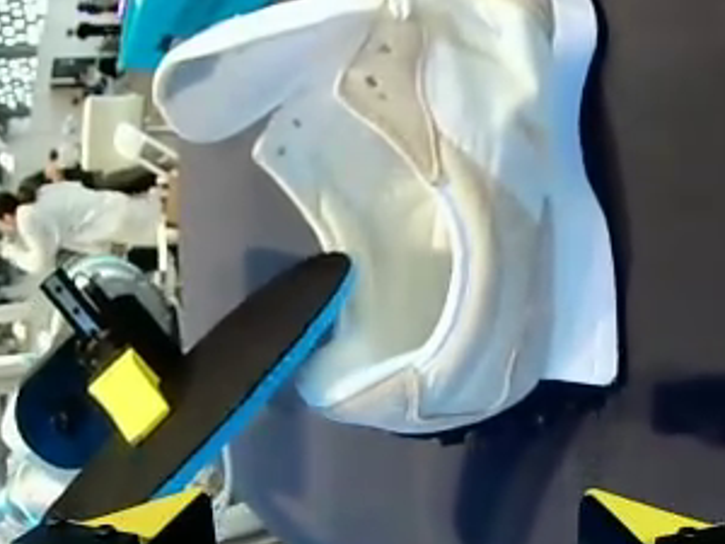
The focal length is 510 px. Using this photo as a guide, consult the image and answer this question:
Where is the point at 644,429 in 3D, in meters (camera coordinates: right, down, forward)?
(0.119, 0.065, 0.184)

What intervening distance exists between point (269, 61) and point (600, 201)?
14.6cm

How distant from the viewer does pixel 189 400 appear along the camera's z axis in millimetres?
176

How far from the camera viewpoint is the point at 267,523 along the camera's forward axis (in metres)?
0.61

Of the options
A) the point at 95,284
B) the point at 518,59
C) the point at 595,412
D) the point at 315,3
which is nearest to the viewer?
the point at 315,3

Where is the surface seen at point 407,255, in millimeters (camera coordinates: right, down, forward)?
(19, -7, 213)

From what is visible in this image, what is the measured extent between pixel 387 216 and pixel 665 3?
15.4 centimetres

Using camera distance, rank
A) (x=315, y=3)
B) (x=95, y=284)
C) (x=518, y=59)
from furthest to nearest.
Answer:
(x=95, y=284) > (x=518, y=59) > (x=315, y=3)

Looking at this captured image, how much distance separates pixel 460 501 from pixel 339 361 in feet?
0.53

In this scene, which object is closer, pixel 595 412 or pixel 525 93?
pixel 525 93

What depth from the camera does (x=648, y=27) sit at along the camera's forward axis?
0.17 m

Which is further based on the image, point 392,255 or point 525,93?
point 392,255

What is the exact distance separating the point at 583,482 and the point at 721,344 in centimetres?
9.7

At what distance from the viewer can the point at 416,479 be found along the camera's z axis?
32.5 centimetres

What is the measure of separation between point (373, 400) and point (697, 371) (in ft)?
0.42

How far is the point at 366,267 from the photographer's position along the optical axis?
0.698 feet

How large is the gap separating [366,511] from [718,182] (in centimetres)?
35.2

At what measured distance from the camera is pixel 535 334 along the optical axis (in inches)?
7.03

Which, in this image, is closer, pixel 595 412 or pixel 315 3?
pixel 315 3

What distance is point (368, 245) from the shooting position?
0.21m

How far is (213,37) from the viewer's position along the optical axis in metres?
0.14

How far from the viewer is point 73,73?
21.201ft

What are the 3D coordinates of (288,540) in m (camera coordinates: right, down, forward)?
(-0.094, 0.321, 0.549)
